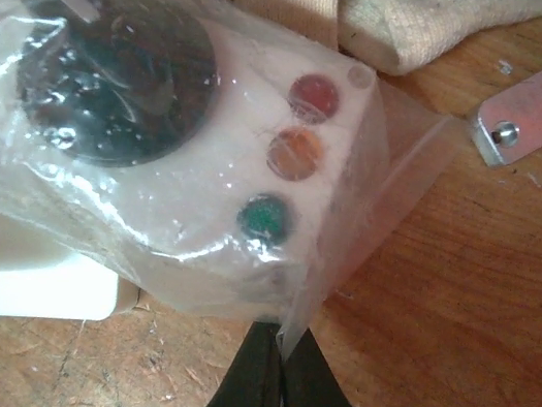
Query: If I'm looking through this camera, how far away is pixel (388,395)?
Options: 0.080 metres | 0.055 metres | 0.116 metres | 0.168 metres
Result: 0.116 metres
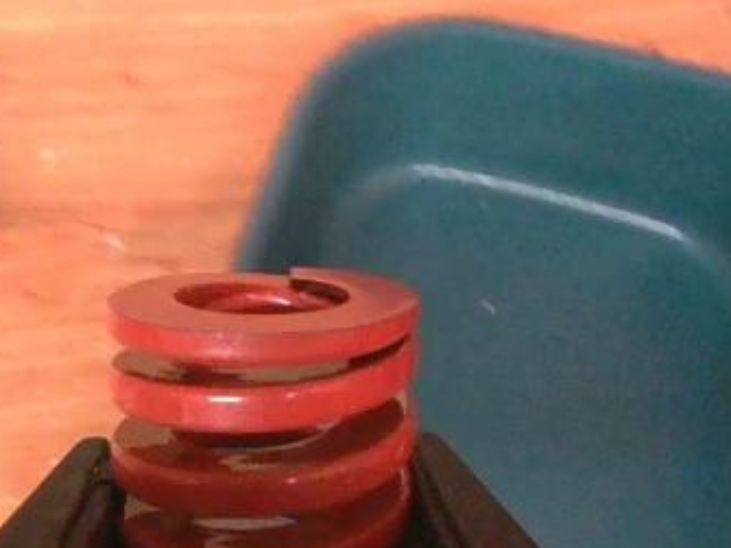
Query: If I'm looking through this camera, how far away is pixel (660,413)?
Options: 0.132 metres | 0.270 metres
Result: 0.270 metres
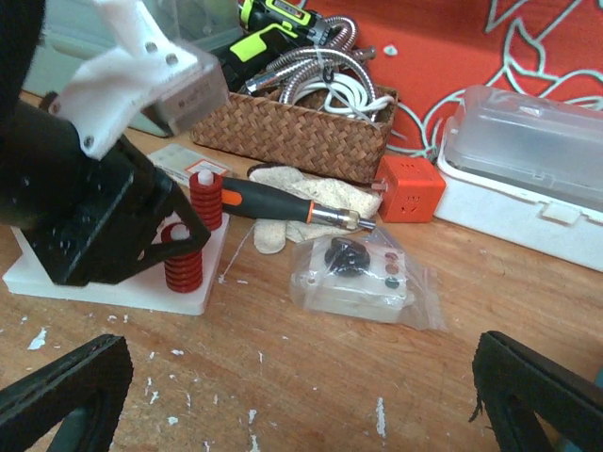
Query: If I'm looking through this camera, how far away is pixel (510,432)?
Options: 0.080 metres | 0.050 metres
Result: 0.080 metres
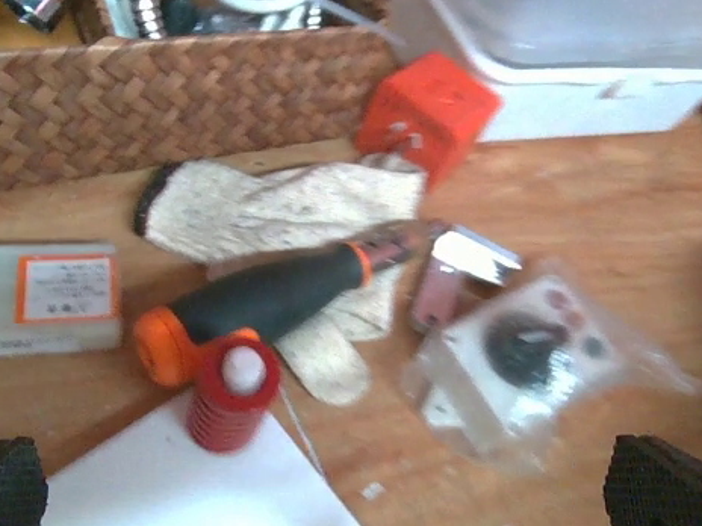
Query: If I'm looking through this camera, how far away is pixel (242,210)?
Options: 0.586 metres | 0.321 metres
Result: 0.321 metres
